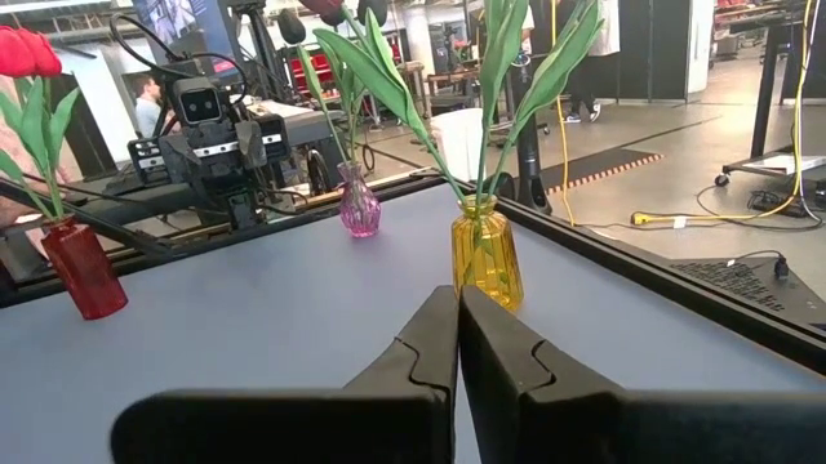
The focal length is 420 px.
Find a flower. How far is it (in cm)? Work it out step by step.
Position in the image: (27, 57)
Opposite edges: (30, 32), (30, 75)
Size in the image = 75 - 32 = 43 px
Physical size ≈ 4.4 cm
Distance from the camera = focal length * physical size / size in the image = 420 * 4.4 / 43 = 43.0 cm
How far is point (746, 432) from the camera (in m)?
0.034
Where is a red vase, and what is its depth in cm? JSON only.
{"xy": [81, 264], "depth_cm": 51.1}
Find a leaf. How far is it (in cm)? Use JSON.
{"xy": [61, 116], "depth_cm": 47.8}
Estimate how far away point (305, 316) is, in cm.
44.7
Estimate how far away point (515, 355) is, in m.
0.069
